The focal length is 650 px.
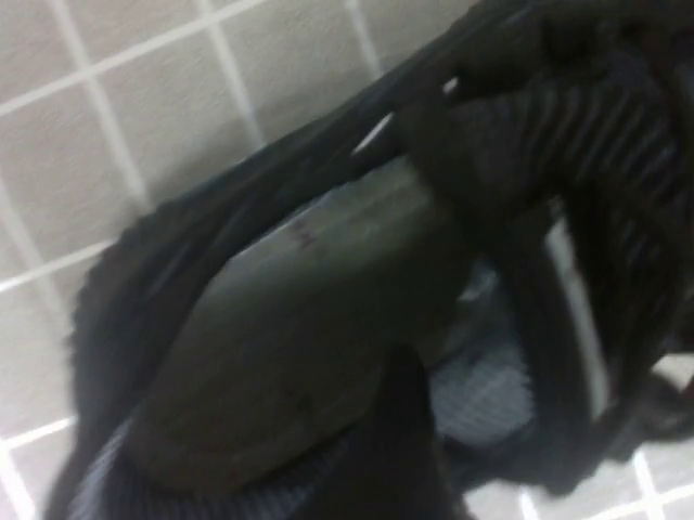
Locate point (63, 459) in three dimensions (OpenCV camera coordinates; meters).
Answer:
(-0.091, 0.063, 0.217)

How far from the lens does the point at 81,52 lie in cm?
19.3

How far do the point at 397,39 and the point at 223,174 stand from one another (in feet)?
0.21

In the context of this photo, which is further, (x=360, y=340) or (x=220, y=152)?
(x=220, y=152)

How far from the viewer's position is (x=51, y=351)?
8.28 inches

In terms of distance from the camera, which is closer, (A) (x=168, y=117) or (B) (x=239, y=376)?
(B) (x=239, y=376)

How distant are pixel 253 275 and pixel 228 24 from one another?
92mm

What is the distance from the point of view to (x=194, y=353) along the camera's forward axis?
141 millimetres

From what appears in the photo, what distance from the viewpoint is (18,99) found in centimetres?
19.6

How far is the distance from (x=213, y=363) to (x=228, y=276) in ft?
0.06

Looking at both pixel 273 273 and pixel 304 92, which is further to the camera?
pixel 304 92

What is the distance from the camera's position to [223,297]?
138 mm

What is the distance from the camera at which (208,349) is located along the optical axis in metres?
0.14

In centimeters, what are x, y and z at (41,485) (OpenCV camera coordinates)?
(-9.9, 7.3, 21.9)

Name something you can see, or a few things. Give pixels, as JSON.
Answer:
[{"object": "shoe", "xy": [607, 163]}]

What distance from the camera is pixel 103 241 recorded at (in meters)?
0.20

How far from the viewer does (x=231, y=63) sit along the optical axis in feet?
0.63

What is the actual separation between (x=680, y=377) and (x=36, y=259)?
0.18 metres
